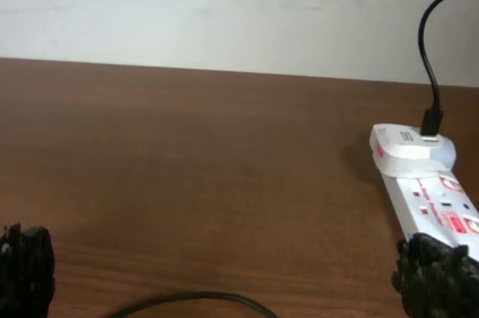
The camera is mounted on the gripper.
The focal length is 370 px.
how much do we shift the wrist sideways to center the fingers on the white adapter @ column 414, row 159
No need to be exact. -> That's 7 inches right.
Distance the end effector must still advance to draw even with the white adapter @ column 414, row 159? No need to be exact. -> 9 inches forward.
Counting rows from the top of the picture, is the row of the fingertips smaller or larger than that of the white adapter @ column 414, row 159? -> The row number is larger for the fingertips.
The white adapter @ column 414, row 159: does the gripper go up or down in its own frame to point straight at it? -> You'd move down.
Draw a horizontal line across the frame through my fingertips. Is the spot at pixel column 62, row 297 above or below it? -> In the frame, the spot at pixel column 62, row 297 is below the fingertips.
